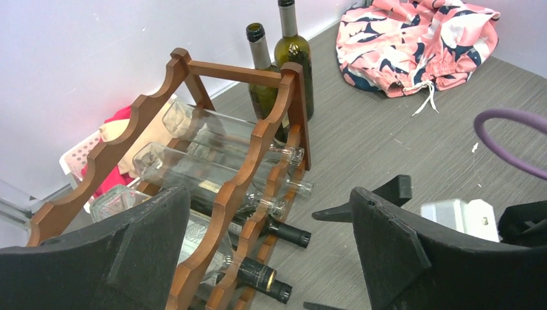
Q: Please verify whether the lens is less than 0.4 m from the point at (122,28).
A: No.
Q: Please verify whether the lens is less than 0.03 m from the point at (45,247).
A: No.
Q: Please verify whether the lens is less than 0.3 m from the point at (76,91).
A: No.
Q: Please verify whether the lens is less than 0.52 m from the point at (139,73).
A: No.
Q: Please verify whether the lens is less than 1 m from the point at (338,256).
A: Yes.
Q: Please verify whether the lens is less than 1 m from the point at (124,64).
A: Yes.
